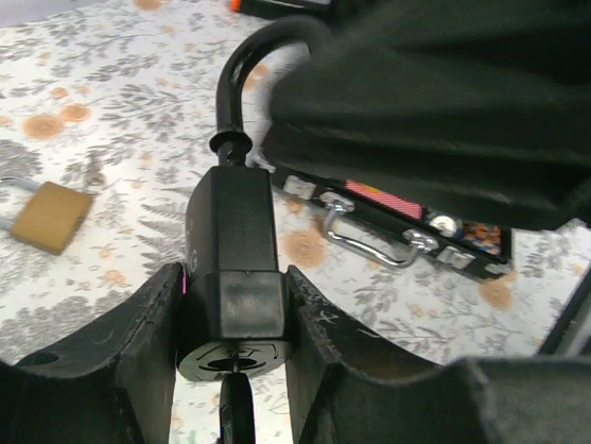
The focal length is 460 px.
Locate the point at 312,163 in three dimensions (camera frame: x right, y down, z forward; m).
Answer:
(0.004, -0.016, 0.127)

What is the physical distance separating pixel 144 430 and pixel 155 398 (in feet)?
0.038

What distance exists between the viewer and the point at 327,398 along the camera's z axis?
0.075 metres

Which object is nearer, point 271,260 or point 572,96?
point 572,96

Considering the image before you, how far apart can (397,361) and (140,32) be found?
0.649 metres

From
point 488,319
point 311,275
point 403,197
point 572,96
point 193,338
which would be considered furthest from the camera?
point 488,319

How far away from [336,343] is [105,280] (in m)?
0.361

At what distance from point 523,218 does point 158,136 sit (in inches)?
17.67

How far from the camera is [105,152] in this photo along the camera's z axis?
0.476 metres

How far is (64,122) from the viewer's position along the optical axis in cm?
48.3

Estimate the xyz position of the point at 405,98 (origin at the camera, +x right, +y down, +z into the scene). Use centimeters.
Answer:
(2.4, -2.7, 10.4)

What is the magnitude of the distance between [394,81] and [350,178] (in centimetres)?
3.4

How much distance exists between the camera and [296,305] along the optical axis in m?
0.113

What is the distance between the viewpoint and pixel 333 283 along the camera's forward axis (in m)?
0.474

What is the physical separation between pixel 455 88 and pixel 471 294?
0.459 meters

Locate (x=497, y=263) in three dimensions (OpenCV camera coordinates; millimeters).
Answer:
(208, 44, 506)

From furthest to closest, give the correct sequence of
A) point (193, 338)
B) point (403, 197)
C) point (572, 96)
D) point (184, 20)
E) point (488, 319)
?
point (184, 20) > point (488, 319) > point (403, 197) > point (193, 338) > point (572, 96)

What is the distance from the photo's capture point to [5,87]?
1.591 feet

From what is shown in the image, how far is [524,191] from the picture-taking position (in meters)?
0.127

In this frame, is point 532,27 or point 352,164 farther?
point 352,164

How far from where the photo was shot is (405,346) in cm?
45.9

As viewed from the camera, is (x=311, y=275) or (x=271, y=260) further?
(x=311, y=275)

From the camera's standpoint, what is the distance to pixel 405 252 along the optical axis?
0.525 m
